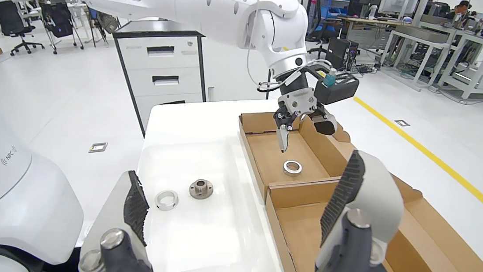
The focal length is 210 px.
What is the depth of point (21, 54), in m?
3.530
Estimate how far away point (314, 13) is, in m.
4.534
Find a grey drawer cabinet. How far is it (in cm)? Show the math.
Pixel: (161, 66)
Edges: (126, 80), (202, 57)
Apparent size = √((202 − 126)² + (80 − 57)²) = 79 px
Real size ≈ 38.7 cm
Distance from the camera = focal length × real size ÷ apparent size = 210 × 38.7 ÷ 79 = 102.9 cm
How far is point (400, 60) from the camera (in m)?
3.838
